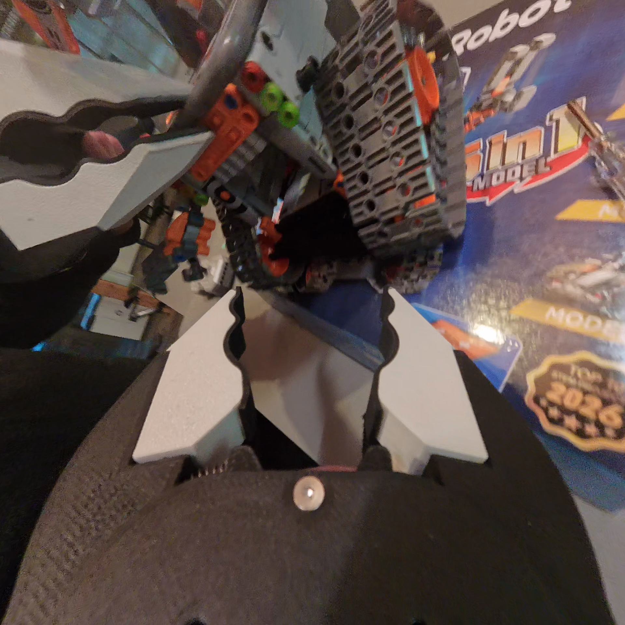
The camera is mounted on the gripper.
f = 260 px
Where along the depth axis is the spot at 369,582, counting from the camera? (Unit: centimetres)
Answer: 4.0
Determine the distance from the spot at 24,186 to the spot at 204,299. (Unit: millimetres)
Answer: 414
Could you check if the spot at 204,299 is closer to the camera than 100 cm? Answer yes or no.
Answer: Yes.
